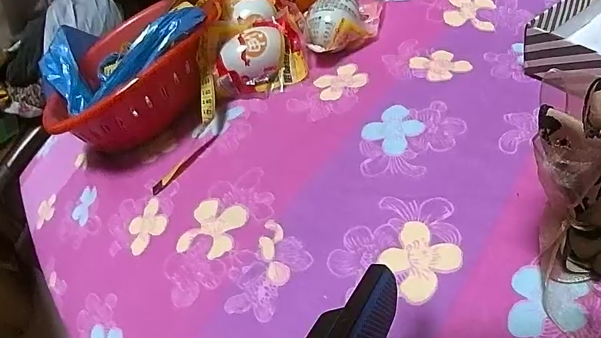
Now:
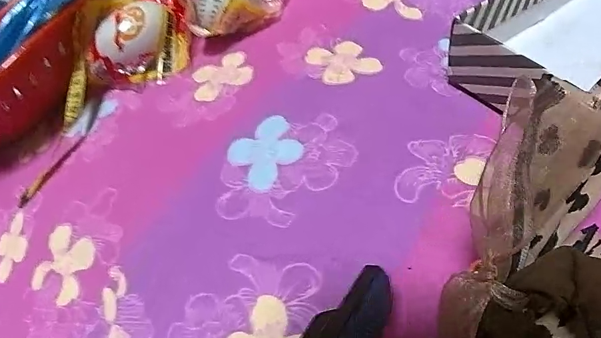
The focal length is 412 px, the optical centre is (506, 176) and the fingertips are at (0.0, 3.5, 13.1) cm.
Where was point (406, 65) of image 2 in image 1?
[490, 64]
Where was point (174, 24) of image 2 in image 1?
[289, 44]
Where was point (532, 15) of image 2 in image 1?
[581, 19]
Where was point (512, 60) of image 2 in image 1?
[574, 49]
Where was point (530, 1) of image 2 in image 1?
[577, 8]
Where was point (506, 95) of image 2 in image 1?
[570, 77]
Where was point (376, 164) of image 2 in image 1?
[481, 131]
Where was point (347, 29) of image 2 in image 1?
[436, 42]
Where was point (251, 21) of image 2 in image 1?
[356, 39]
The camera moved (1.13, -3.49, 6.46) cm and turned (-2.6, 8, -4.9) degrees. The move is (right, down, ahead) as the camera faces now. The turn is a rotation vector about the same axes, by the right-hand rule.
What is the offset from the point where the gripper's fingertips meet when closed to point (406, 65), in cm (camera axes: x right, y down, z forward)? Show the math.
Same point in image 1: (490, 64)
Lens distortion: too large to triangulate
Depth: about 21.6 cm
Right of the camera: about -5.5 cm
Down from the camera: about -6.1 cm
From the fingertips = (right, down, depth) - fingertips = (-5.5, -6.1, 21.6) - (0.0, 3.5, 13.1) = (-5.5, -9.6, 8.5) cm
Is that point where the fingertips would close? no
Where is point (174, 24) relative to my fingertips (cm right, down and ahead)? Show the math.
Same point in image 1: (289, 44)
Lens distortion: too large to triangulate
Depth: about 17.8 cm
Right of the camera: about -20.5 cm
Down from the camera: about -9.3 cm
From the fingertips = (right, down, depth) - fingertips = (-20.5, -9.3, 17.8) - (0.0, 3.5, 13.1) = (-20.5, -12.8, 4.7) cm
Is that point where the fingertips would close? no
